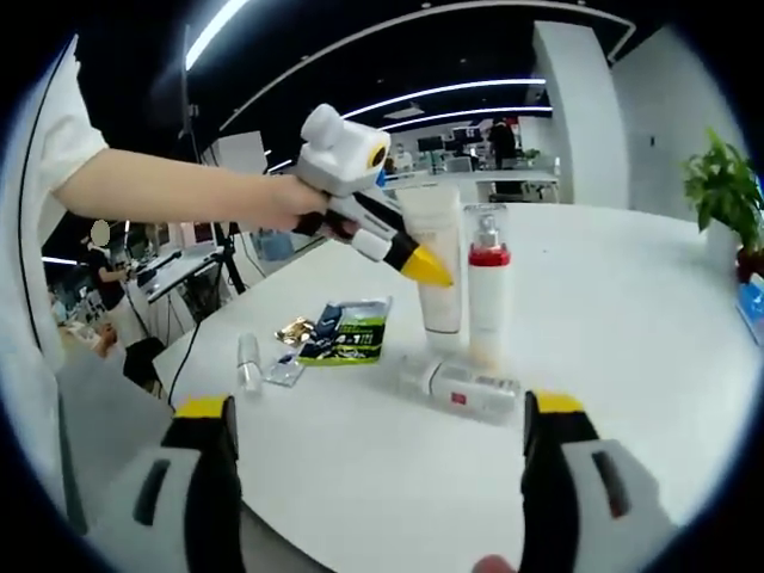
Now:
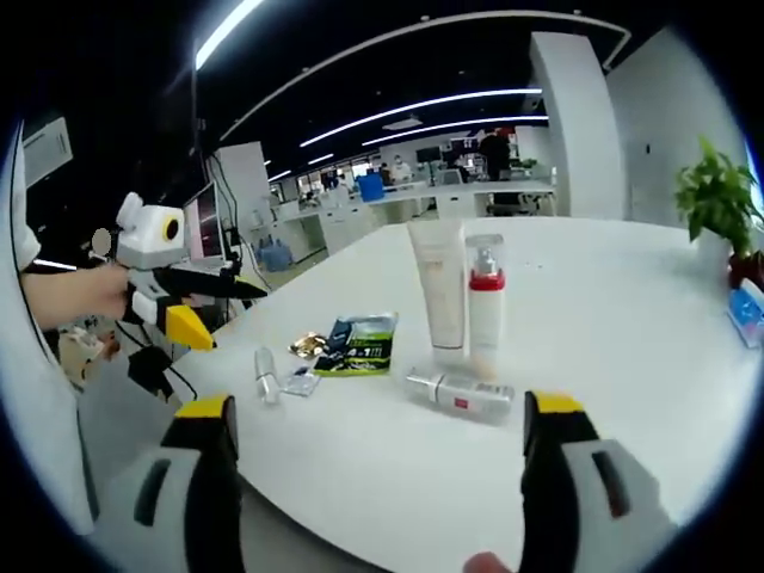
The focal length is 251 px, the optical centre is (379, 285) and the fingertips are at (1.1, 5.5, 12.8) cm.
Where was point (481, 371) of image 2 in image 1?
[479, 359]
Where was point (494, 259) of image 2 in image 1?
[497, 230]
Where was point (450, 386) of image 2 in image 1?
[446, 378]
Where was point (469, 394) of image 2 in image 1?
[467, 388]
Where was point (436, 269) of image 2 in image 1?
[429, 241]
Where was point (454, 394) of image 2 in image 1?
[451, 388]
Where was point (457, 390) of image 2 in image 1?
[454, 384]
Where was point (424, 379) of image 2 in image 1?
[417, 369]
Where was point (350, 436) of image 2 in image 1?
[333, 432]
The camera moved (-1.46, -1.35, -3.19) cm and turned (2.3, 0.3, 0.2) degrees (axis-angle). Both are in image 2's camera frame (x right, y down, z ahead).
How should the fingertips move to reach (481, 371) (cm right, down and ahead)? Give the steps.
Match in image 1: (479, 359)
Lens distortion: small
Without the rotation = (479, 359) rotated by (-2.3, -0.3, -0.2) degrees = (479, 370)
Disparity in x = 479 - 481 = -2 px, too small to triangulate
Depth ≈ 27.2 cm
Right of the camera ≈ 12.3 cm
Down from the camera ≈ 10.5 cm
Offset = (right, down, depth) - fingertips = (12.3, 10.5, 27.2) - (1.1, 5.5, 12.8) = (11.2, 5.0, 14.4) cm
Between the fingers? no
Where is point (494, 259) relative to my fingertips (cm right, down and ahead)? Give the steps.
Match in image 1: (497, 230)
Lens distortion: too large to triangulate
Depth ≈ 22.4 cm
Right of the camera ≈ 11.1 cm
Down from the camera ≈ -2.5 cm
Offset = (right, down, depth) - fingertips = (11.1, -2.5, 22.4) - (1.1, 5.5, 12.8) = (10.0, -8.0, 9.6) cm
Between the fingers? no
